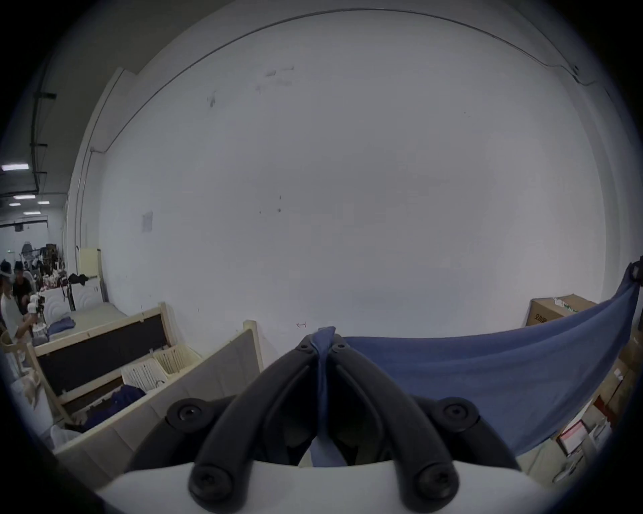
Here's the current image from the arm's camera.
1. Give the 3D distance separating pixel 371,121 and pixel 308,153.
Roughly 13 inches
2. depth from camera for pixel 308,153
Roughly 31 inches
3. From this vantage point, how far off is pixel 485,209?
Roughly 24 inches
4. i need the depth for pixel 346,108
Roughly 28 inches
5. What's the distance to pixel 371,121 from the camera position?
Roughly 27 inches
